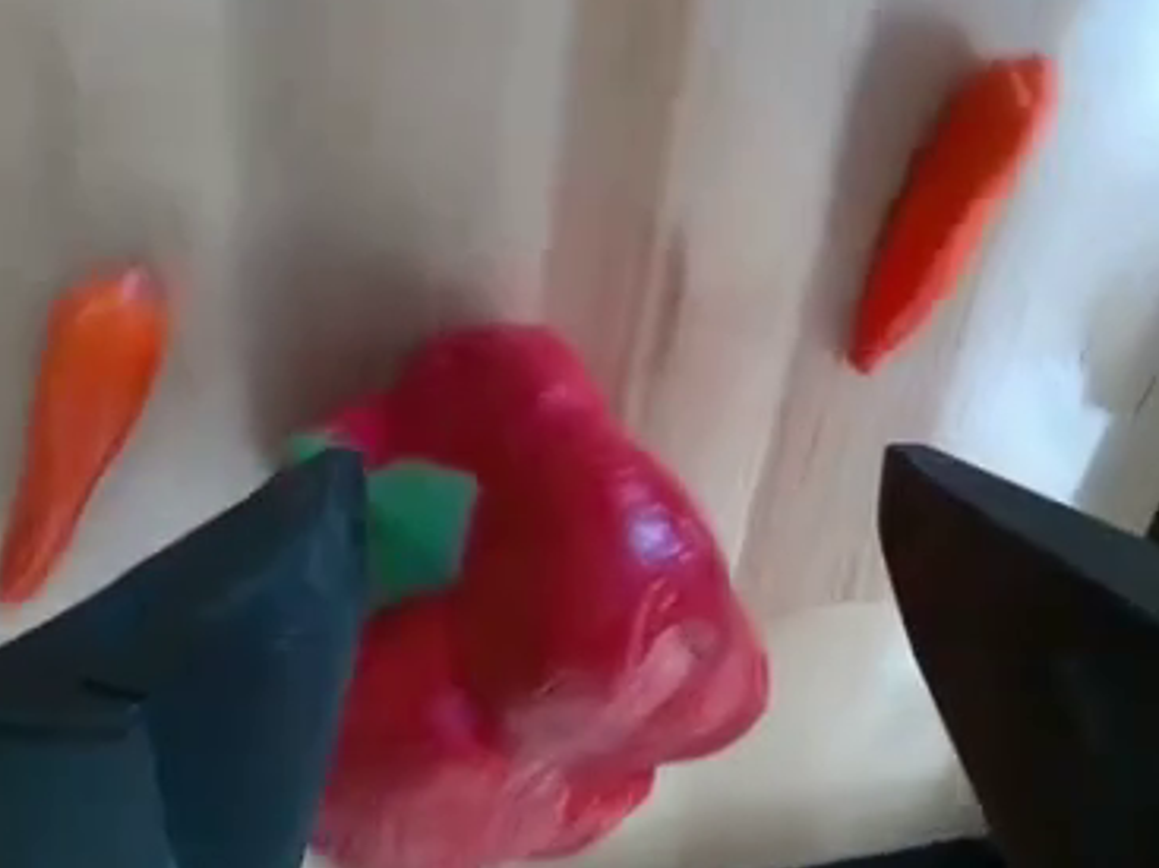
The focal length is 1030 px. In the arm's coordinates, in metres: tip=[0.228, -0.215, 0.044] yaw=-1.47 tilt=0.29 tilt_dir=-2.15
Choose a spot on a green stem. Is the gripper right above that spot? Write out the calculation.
Green stem: pixel (418, 509)
Going straight down, the gripper lands at: (615, 422)
Gap right in the image ≈ -0.023 m
Gap up in the image ≈ -0.012 m
Image right, in the arm's axes = (cos(yaw), sin(yaw)) = (cos(-1.47), sin(-1.47)) = (0.101, -0.995)
Image up, in the arm's axes = (-sin(yaw), cos(yaw)) = (0.995, 0.101)
Move = gap right × image right + gap up × image up = -0.023 × (0.101, -0.995) + (-0.012) × (0.995, 0.101) = (-0.014, 0.022) m
Target = tip + move = (0.228, -0.215) + (-0.014, 0.022) = (0.214, -0.193) m
Length of the move = √((-0.014)² + 0.022²) = 0.026 m
Lined up (within 0.02 m)? 0.026 ≥ 0.02, so no
